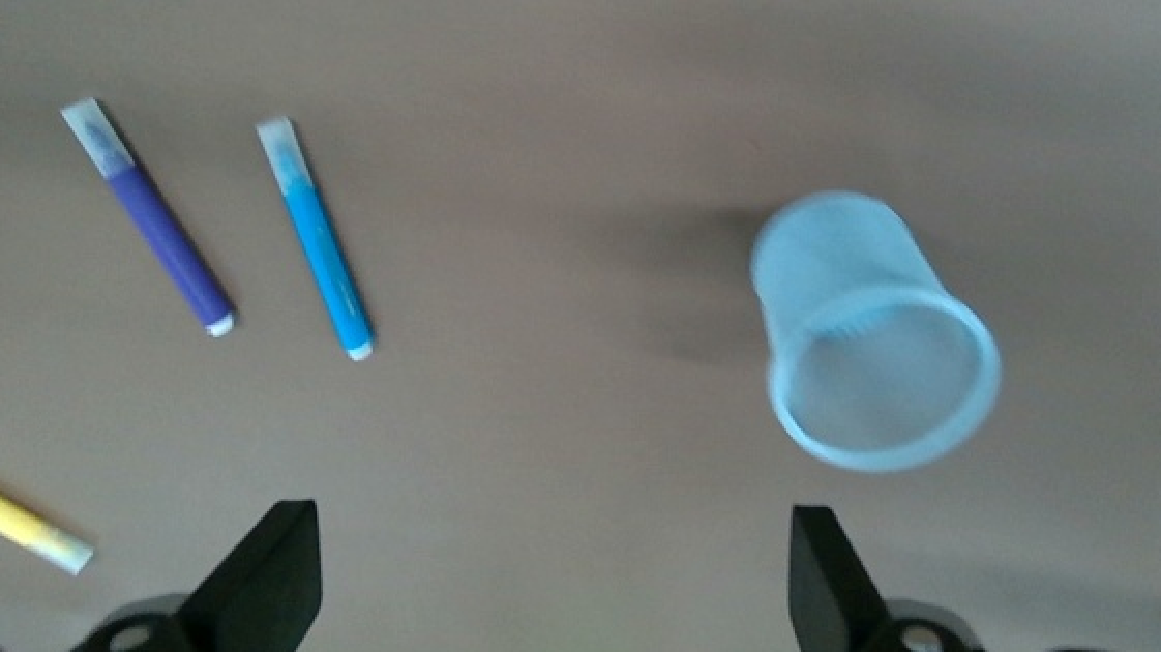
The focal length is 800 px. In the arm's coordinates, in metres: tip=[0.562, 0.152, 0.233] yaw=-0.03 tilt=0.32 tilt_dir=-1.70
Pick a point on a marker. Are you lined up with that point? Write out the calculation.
Marker: at (85, 116)
Going straight down, the gripper lands at: (605, 142)
Gap right in the picture ≈ -0.247 m
Gap up in the picture ≈ 0.015 m
Picture right, in the arm's axes = (cos(yaw), sin(yaw)) = (cos(-0.03), sin(-0.03)) = (1.000, -0.030)
Picture up, in the arm's axes = (-sin(yaw), cos(yaw)) = (0.030, 1.000)
Move = gap right · picture right + gap up · picture up = -0.247 · (1.000, -0.030) + 0.015 · (0.030, 1.000) = (-0.247, 0.022) m
Goal = tip + move = (0.562, 0.152) + (-0.247, 0.022) = (0.315, 0.174) m
Length of the move = √((-0.247)² + 0.022²) = 0.248 m
Lined up (within 0.02 m)? 0.248 ≥ 0.02, so no
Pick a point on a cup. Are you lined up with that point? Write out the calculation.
Cup: at (882, 365)
Going straight down, the gripper lands at: (605, 142)
Gap right in the picture ≈ 0.136 m
Gap up in the picture ≈ -0.102 m
Picture right, in the arm's axes = (cos(yaw), sin(yaw)) = (cos(-0.03), sin(-0.03)) = (1.000, -0.030)
Picture up, in the arm's axes = (-sin(yaw), cos(yaw)) = (0.030, 1.000)
Move = gap right · picture right + gap up · picture up = 0.136 · (1.000, -0.030) + (-0.102) · (0.030, 1.000) = (0.133, -0.106) m
Goal = tip + move = (0.562, 0.152) + (0.133, -0.106) = (0.695, 0.046) m
Length of the move = √(0.133² + (-0.106)²) = 0.170 m
Lined up (within 0.02 m)? 0.170 ≥ 0.02, so no
